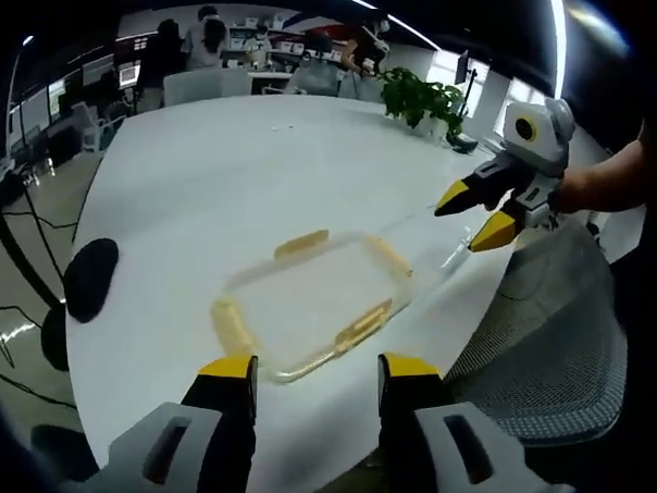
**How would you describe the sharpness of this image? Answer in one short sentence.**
The image is somewhat soft and blurry.

**Which is farther away in this picture, pixel (236, 304) or pixel (385, 145)?**
Of pixel (236, 304) and pixel (385, 145), the one with the larger depth is pixel (385, 145).

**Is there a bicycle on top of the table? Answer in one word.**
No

**Report the point-to-point distance between the white table at (226, 170) and pixel (437, 174). (in centimetres)**
The actual distance between the white table at (226, 170) and pixel (437, 174) is close to 45.8 centimeters.

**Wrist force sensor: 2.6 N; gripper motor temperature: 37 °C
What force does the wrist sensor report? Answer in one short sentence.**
The wrist sensor reports a force of 2.6 N.

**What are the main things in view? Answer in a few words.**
Table, clear container, grippers, plant, chairs, people

**Camera-to-pixel (437, 174) range? (in centimetres)**
The range from the camera to pixel (437, 174) is 49.0 centimeters.

**does the white table at (226, 170) exceed 20 centimeters in distance from the camera
Reply YES or NO.**
YES

